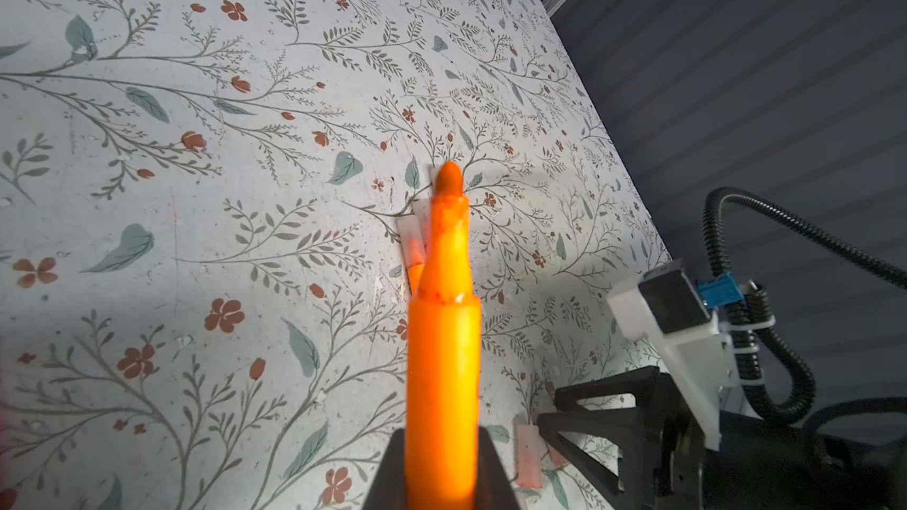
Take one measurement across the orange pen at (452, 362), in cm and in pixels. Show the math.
True size ≈ 1.4 cm
Opposite edges: (407, 361), (479, 363)
Apparent size = √((479 − 407)² + (363 − 361)²) = 72 px
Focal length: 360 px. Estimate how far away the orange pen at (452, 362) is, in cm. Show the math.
Depth = focal length × true size / apparent size = 360 × 1.4 / 72 = 7.0 cm
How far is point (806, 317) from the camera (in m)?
0.532
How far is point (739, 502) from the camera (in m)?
0.189
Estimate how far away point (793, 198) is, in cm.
52.6
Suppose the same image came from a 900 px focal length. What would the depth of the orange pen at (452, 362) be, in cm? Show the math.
Depth = focal length × true size / apparent size = 900 × 1.4 / 72 = 17.5 cm
